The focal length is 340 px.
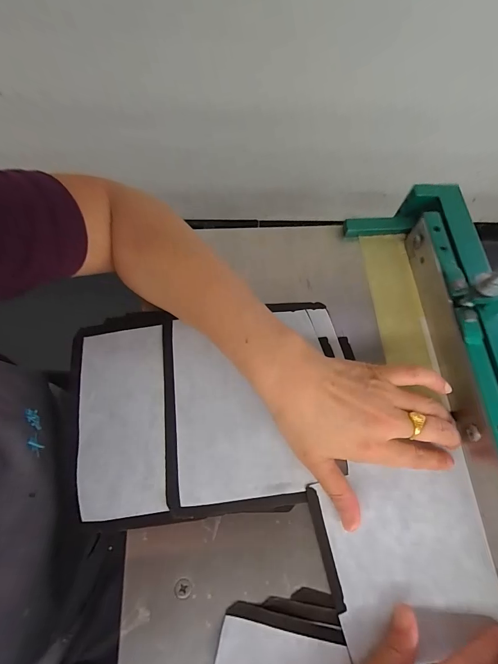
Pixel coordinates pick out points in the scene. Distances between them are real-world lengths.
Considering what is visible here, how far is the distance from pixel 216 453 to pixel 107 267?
19.4cm

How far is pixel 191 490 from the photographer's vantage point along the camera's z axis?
0.845ft

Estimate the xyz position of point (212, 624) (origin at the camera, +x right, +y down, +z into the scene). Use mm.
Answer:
(-25, 199, 232)

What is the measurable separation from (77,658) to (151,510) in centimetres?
31.2

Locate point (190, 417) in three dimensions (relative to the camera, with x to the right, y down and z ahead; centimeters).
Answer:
(-4.8, 6.9, 27.6)

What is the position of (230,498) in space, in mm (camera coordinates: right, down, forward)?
(-14, 126, 258)

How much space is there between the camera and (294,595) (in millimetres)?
238

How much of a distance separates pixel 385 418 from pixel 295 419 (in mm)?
63

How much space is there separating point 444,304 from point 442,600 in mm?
227

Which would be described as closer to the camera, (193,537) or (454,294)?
(193,537)

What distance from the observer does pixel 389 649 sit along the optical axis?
21.4 centimetres

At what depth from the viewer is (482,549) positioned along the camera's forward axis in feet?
0.820

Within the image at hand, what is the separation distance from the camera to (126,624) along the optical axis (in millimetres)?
231

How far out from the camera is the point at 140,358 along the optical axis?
0.996 ft

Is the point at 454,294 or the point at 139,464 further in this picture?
the point at 454,294

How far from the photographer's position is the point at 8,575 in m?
0.214

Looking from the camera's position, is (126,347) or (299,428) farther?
(126,347)

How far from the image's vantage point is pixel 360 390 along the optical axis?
243 mm

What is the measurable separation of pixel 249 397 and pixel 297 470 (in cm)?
6.8

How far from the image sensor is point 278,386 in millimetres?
243

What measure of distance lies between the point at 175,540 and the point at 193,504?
0.027 m
